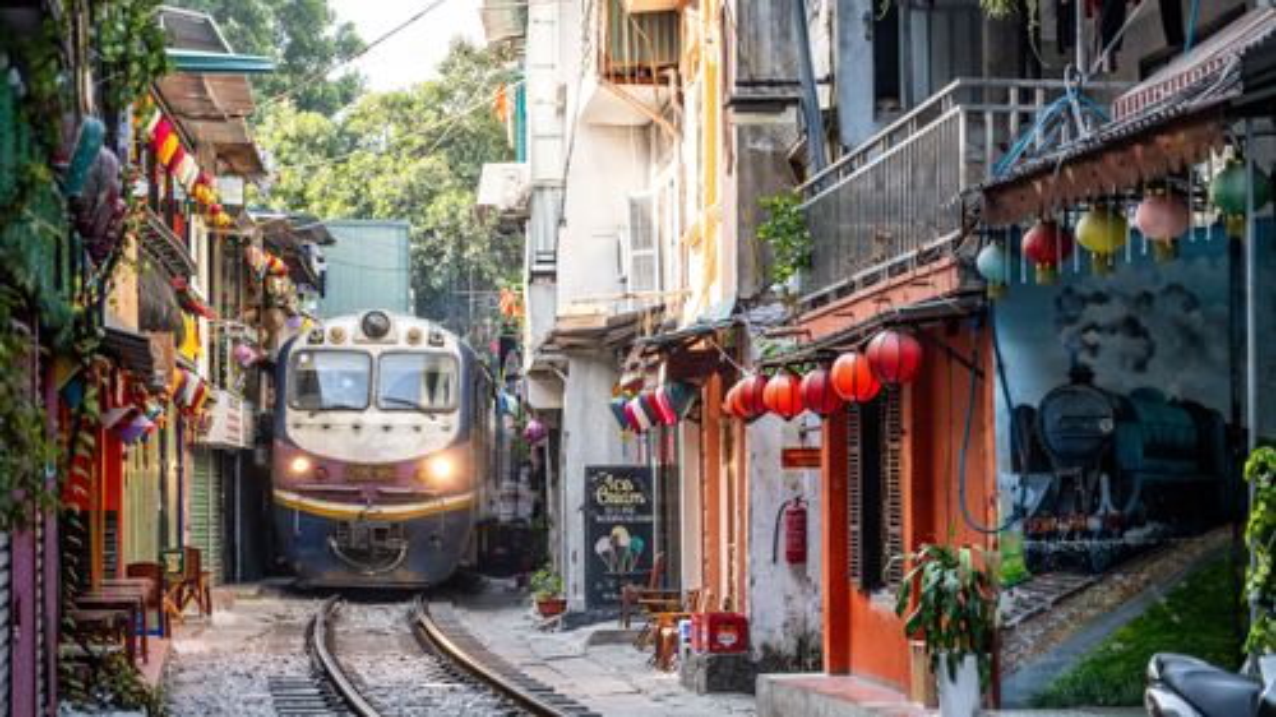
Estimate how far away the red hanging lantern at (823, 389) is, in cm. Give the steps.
Edge pixels: (809, 371), (827, 415)
Physical size ≈ 32.9 cm
Size in the image = √((827 − 809)² + (415 − 371)²) = 48 px
Focal length ≈ 2390 px
Depth = focal length × physical size / size in the image = 2390 × 32.9 / 48 = 1638.1 cm
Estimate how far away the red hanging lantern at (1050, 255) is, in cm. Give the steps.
Edge pixels: (1047, 219), (1047, 282)
Physical size ≈ 32.6 cm
Size in the image = 282 − 219 = 63 px
Depth = focal length × physical size / size in the image = 2390 × 32.6 / 63 = 1236.7 cm
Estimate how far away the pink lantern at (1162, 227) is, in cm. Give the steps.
Edge pixels: (1162, 187), (1162, 259)
Physical size ≈ 32.7 cm
Size in the image = 259 − 187 = 72 px
Depth = focal length × physical size / size in the image = 2390 × 32.7 / 72 = 1085.5 cm
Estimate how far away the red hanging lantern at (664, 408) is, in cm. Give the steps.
Edge pixels: (656, 387), (673, 425)
Physical size ≈ 40.4 cm
Size in the image = √((673 − 656)² + (425 − 387)²) = 42 px
Depth = focal length × physical size / size in the image = 2390 × 40.4 / 42 = 2299.0 cm
